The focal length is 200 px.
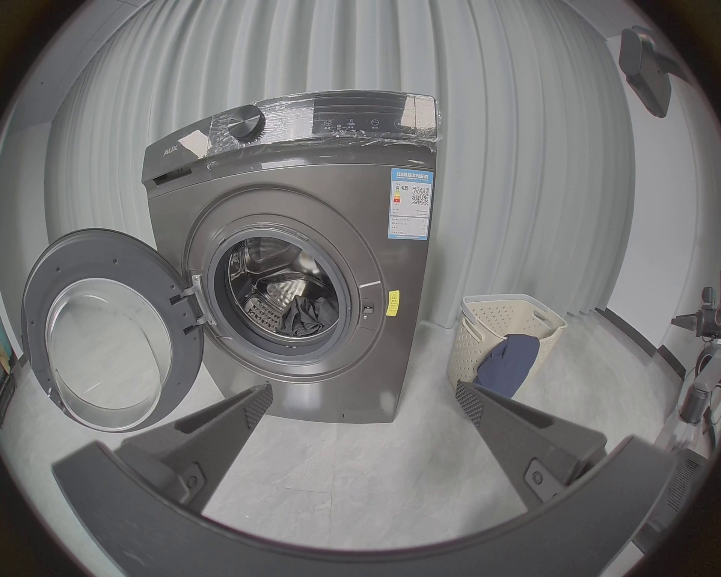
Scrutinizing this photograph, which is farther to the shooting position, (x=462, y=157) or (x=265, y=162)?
(x=462, y=157)

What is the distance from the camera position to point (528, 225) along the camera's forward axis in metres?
0.783

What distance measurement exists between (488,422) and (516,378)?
0.599 meters

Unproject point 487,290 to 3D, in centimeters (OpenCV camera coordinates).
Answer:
(66.7, 1.2, 91.9)

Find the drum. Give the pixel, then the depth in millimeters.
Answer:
[281,293], 686 millimeters

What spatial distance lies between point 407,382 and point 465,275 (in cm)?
58.2

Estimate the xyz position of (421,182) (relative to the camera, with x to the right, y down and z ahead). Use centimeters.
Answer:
(9.3, -16.0, 26.7)

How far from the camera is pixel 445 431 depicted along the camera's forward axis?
0.528 meters

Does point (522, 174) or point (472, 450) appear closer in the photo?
point (472, 450)

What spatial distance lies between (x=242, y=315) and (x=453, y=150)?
1.023 m

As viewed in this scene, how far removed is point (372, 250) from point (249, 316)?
0.386 metres

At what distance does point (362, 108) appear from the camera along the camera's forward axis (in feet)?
0.718

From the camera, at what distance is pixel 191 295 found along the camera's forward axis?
13.72 inches

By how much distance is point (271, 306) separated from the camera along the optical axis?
2.189ft

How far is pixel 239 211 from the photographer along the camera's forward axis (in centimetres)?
29.6

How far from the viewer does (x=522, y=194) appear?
0.748 meters

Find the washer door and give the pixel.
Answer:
(109, 331)

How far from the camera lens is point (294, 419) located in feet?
1.862

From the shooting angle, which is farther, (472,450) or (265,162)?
(472,450)
